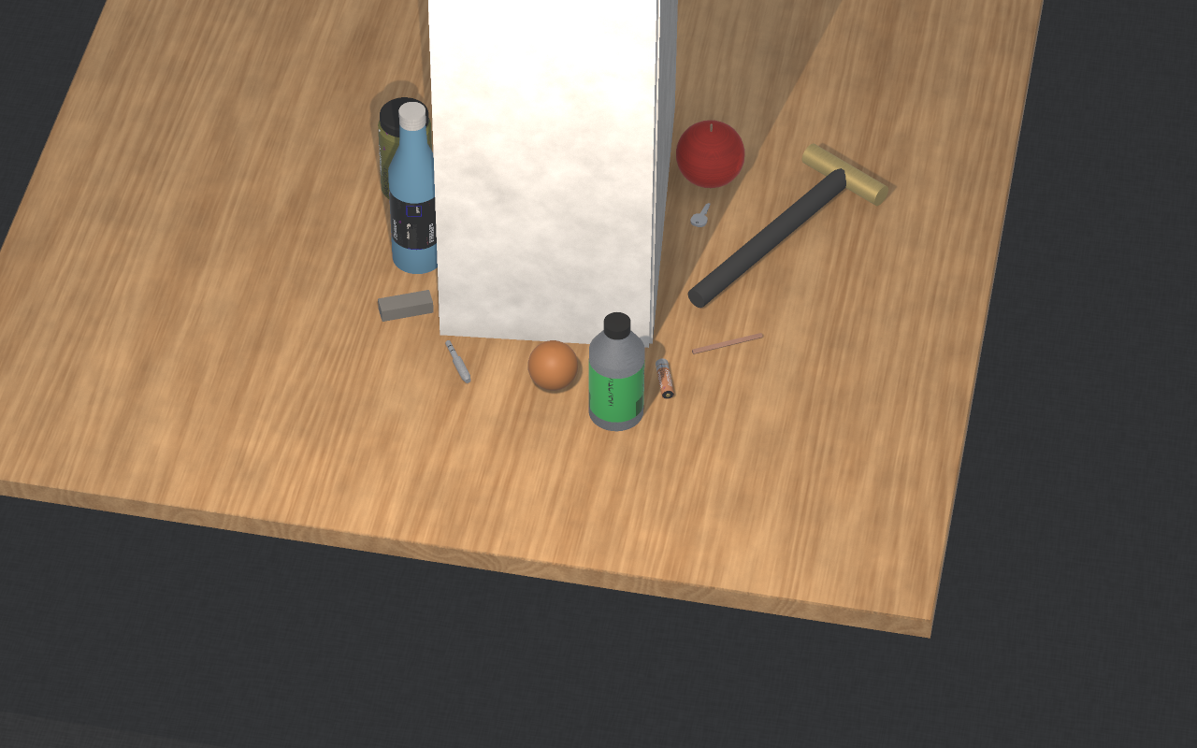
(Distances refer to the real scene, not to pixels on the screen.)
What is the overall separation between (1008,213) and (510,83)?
1.47 meters

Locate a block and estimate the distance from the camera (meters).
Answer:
[405, 305], 4.466 meters

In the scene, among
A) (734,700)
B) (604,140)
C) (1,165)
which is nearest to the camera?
(604,140)

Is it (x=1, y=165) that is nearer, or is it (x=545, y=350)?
(x=545, y=350)

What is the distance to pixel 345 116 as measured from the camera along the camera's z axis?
15.440 ft

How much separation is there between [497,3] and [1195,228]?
1676 mm

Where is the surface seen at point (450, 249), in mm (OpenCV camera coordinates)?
(-166, -139, 4355)

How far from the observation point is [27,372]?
14.483 ft

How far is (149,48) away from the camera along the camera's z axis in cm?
478.8

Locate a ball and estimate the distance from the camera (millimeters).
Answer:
(553, 365), 4359 millimeters

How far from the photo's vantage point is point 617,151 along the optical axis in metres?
4.22

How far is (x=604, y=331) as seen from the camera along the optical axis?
427.6 centimetres

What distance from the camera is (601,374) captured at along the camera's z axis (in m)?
4.30

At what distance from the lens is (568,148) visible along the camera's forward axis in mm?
4227

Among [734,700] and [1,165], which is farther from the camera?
[1,165]

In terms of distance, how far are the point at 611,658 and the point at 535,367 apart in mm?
672

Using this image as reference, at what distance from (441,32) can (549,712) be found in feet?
3.57

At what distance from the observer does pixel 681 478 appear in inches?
169.72

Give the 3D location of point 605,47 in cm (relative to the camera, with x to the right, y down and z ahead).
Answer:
(0.7, -34.5, 411.5)
